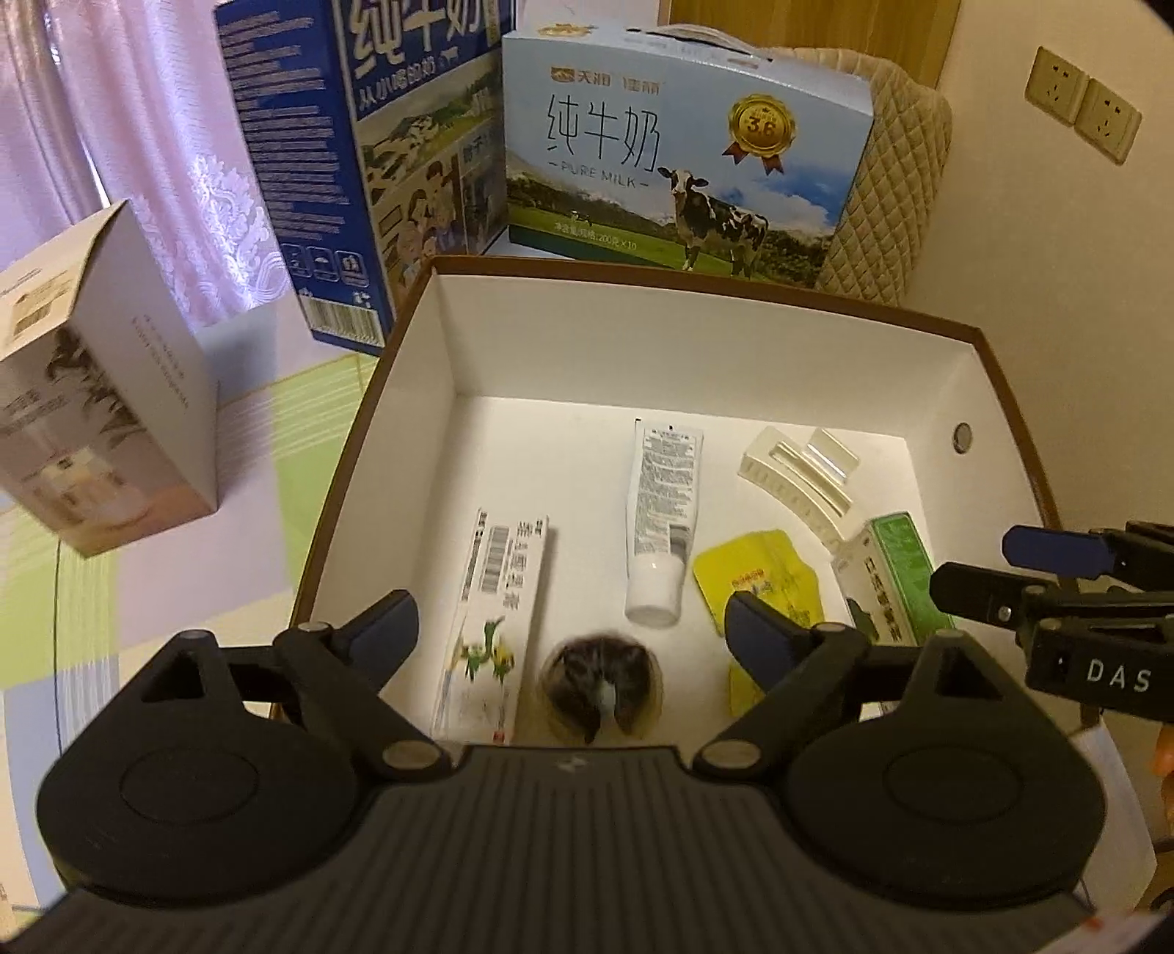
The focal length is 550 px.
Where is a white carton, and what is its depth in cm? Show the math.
Pixel: (499, 588)
Endpoints: (453, 620), (529, 635)
Span in pixels = sqrt((529 - 453)^2 + (635 - 620)^2) = 77 px
True span ≈ 3.8 cm
Distance = focal length * true span / span in pixels = 550 * 3.8 / 77 = 27.1 cm
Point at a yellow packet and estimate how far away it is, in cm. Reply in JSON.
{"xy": [764, 564], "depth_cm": 28.2}
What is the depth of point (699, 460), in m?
0.34
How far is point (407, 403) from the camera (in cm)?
27.1
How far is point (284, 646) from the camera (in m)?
0.09
